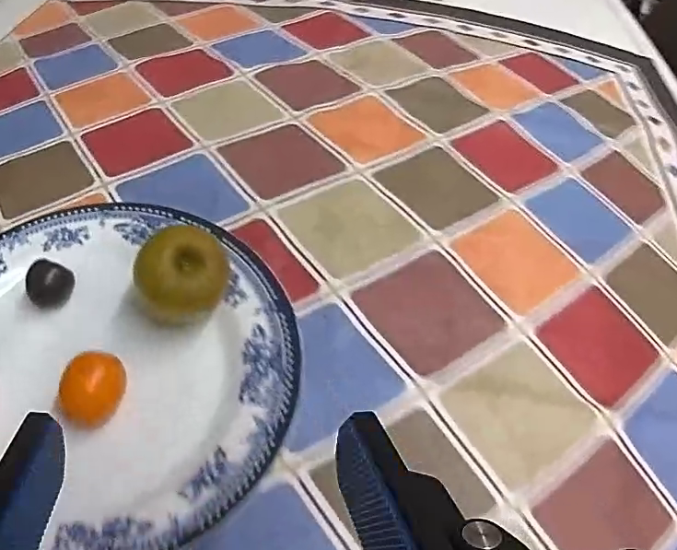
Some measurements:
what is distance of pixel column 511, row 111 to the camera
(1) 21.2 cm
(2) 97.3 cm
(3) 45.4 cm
3
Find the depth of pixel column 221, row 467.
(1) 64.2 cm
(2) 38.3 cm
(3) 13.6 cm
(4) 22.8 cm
4
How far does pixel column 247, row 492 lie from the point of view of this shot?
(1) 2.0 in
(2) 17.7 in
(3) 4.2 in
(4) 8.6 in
4
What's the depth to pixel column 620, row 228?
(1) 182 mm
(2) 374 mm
2
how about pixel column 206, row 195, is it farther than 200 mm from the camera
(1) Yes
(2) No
1
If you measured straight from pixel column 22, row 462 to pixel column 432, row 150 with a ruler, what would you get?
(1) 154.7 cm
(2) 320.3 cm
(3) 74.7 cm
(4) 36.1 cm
4
